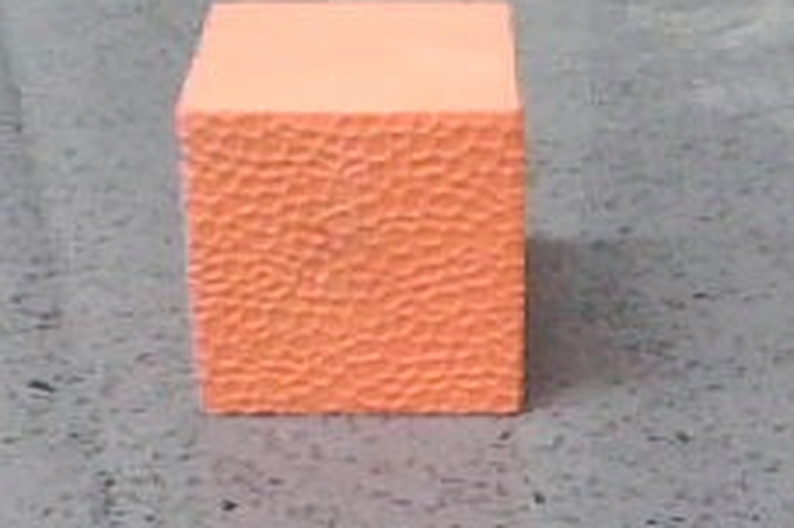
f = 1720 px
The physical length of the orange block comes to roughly 8.2 centimeters.
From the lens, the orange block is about 29.5 centimeters away.
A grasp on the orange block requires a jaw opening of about 5.8 centimeters.
